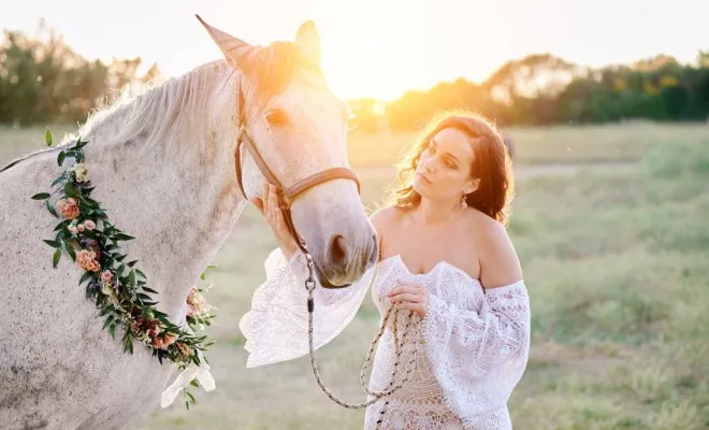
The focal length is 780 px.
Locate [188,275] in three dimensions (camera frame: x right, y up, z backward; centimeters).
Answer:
(-62, -23, -291)

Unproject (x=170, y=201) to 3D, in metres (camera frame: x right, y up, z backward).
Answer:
(-0.67, 0.05, -2.84)

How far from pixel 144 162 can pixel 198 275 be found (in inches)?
18.5

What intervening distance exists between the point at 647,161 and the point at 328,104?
755 inches

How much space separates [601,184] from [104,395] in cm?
1694

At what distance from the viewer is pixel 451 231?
3125mm

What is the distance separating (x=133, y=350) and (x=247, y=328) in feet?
1.70

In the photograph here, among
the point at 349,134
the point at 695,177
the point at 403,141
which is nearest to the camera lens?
the point at 349,134

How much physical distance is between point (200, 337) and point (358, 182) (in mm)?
970

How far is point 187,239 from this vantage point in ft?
9.39

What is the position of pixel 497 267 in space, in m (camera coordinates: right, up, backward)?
(0.56, -0.20, -3.03)

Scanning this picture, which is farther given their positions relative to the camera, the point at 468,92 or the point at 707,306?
the point at 468,92

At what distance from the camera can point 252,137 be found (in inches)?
104

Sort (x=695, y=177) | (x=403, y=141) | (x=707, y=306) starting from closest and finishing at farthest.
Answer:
(x=707, y=306), (x=695, y=177), (x=403, y=141)

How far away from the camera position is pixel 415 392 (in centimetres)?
304

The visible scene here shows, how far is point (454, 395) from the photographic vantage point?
292 centimetres

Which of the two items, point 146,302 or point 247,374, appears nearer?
point 146,302

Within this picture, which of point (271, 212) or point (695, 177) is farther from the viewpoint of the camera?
point (695, 177)

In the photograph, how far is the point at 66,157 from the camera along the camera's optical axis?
2809 millimetres

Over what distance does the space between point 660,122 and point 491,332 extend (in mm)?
31632

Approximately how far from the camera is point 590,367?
6.97 m

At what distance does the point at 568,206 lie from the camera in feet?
52.3

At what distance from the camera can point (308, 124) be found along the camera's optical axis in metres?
2.52
